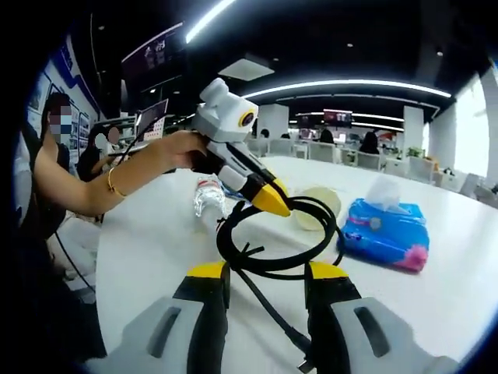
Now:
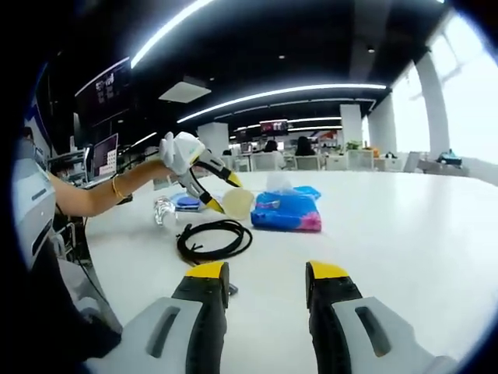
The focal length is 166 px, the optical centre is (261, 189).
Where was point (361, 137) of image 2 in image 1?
[421, 144]
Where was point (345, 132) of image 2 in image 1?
[406, 136]
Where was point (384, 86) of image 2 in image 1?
[449, 95]
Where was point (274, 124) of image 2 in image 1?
[338, 114]
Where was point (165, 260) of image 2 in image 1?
hidden
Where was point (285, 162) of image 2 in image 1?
[344, 156]
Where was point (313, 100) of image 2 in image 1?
[377, 96]
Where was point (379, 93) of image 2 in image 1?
[443, 100]
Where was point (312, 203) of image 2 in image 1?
[422, 232]
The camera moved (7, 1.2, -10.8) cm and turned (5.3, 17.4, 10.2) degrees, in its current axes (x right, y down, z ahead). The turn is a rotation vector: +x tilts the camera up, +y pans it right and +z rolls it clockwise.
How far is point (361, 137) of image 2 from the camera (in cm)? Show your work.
In image 1: (421, 144)
Lens distortion: too large to triangulate
Depth by eye ≈ 425.7 cm
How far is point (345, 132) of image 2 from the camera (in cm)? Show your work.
In image 1: (406, 136)
Lens distortion: too large to triangulate
Depth by eye ≈ 451.4 cm
